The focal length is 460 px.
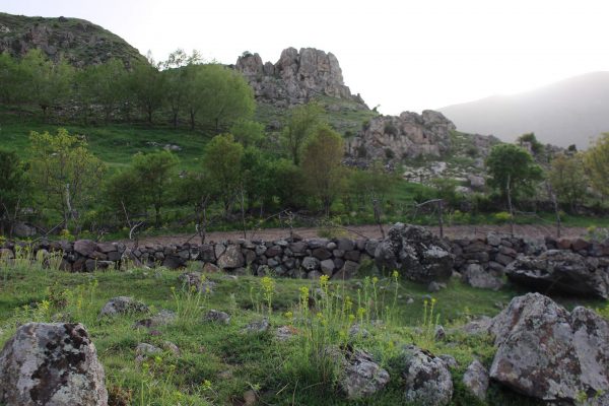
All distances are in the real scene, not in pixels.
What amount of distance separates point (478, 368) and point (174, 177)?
25.4 metres

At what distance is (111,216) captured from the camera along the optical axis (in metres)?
25.4

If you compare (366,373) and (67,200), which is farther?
(67,200)

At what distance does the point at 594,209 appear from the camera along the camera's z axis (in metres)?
33.2

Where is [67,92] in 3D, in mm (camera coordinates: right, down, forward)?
(-29724, -13812, 58219)

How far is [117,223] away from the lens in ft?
83.0

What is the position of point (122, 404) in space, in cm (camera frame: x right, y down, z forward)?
(-150, 166, 383)

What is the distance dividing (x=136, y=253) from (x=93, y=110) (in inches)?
2228

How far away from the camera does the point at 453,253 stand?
15320 millimetres

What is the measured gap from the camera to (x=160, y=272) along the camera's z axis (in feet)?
37.3

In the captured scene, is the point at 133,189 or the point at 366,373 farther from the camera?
the point at 133,189

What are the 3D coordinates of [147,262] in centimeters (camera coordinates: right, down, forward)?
(-514, 195, 1521)

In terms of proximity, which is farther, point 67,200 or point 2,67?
point 2,67

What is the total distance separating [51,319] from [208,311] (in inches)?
83.4

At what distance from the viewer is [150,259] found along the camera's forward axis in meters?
15.4

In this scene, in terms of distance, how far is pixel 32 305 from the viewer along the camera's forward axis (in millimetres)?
8664

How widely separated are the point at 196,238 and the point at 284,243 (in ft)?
28.1

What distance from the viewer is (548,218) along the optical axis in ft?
101

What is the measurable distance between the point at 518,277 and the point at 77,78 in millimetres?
60099

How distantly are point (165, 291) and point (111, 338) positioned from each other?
188 inches

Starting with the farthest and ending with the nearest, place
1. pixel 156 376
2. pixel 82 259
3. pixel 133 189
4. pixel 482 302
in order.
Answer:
pixel 133 189, pixel 82 259, pixel 482 302, pixel 156 376

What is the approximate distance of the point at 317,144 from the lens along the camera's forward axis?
3219 centimetres

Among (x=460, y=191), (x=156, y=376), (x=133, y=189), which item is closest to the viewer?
(x=156, y=376)
